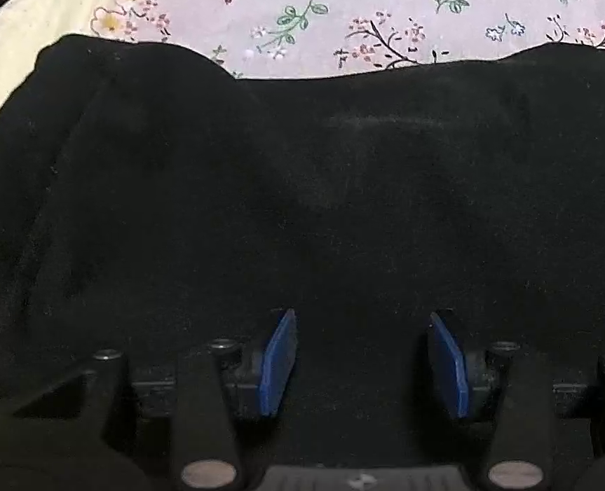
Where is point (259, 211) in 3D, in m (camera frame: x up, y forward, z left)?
(0.012, 0.185, 0.015)

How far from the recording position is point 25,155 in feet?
0.60

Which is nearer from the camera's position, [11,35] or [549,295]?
[549,295]

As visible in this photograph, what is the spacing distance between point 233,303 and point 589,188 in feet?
0.45

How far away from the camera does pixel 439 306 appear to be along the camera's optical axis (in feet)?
0.55

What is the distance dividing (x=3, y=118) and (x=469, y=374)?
0.19 meters

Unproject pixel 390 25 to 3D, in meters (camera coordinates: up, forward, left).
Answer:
(0.116, 0.258, -0.045)

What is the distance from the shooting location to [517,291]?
0.550ft

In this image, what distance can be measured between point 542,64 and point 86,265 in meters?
0.21

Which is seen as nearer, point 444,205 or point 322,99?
point 444,205

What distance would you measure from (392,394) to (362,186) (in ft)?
0.24

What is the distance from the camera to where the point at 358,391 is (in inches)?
6.01

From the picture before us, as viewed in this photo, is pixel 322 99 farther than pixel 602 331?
Yes

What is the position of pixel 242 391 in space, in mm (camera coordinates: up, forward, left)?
(-28, 98, 12)

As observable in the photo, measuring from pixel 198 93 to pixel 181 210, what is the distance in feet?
0.18

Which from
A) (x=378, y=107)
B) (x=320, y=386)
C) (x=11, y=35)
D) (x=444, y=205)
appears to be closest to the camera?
(x=320, y=386)

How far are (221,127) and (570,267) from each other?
14.1cm

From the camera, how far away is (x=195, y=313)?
0.18m

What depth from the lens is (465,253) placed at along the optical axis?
0.17 metres

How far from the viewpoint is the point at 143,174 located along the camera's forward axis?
19.6 cm

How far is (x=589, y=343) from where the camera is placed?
0.16 metres

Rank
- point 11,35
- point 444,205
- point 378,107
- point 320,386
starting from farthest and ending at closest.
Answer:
point 11,35 → point 378,107 → point 444,205 → point 320,386

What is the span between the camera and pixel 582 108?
192 millimetres
